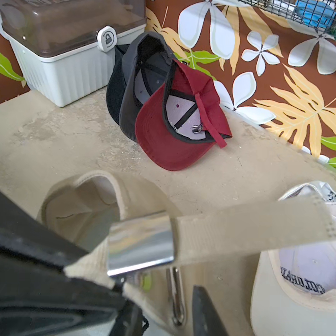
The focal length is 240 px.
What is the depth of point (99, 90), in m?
0.681
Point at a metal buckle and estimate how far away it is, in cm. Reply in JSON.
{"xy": [141, 247], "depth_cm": 7.2}
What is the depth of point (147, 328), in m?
0.233
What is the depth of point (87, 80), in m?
0.624
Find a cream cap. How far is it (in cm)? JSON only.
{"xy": [320, 308], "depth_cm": 35.3}
